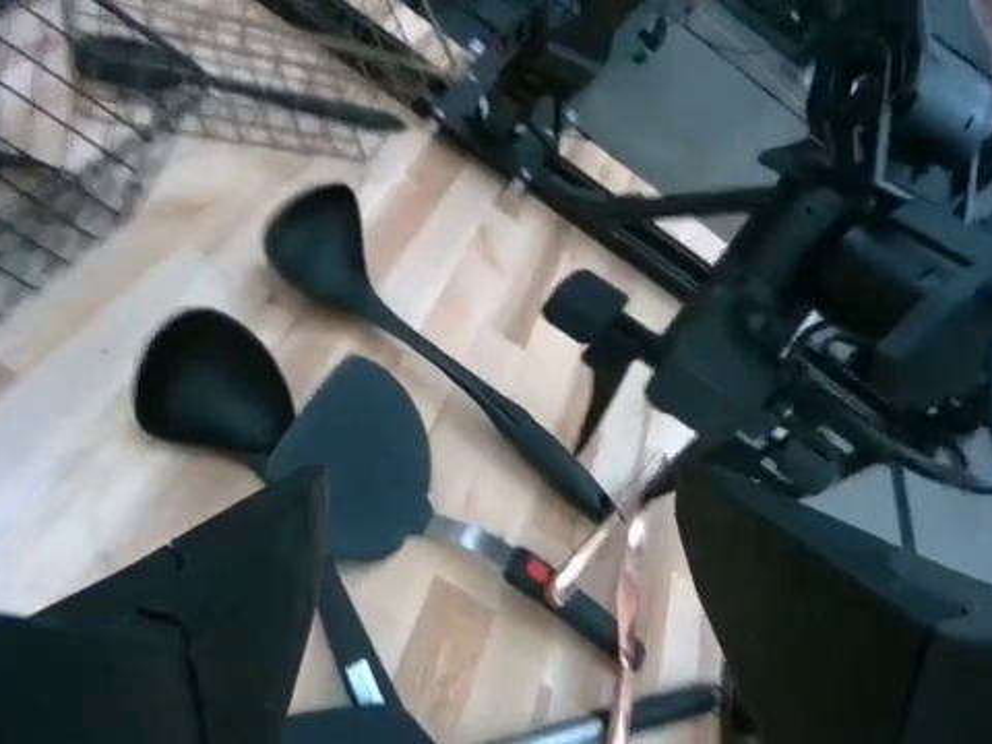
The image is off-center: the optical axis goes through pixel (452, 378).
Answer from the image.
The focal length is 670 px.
Q: Estimate the black handle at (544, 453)'s position minus the fingertip point, component-wise along the camera axes x right, y up, z backward, in inches.
A: 2.3, -1.4, -15.3
Q: Output the position of the silver blade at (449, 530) relative to the camera: x, y, z in inches, axes x right, y up, z backward.
A: 0.0, -3.9, -17.3
